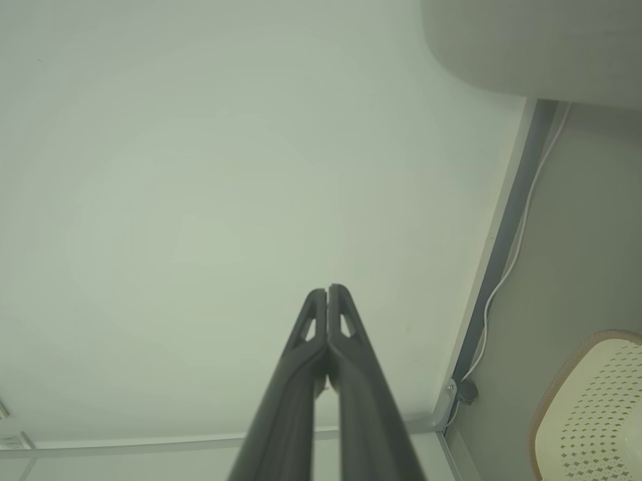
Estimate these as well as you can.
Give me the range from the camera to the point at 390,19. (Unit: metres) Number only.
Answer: 0.58
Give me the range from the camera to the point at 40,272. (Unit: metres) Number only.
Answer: 0.69
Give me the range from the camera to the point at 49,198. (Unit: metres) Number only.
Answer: 0.63
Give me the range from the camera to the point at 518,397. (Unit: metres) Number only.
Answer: 0.74
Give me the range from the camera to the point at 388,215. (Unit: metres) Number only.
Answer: 0.73
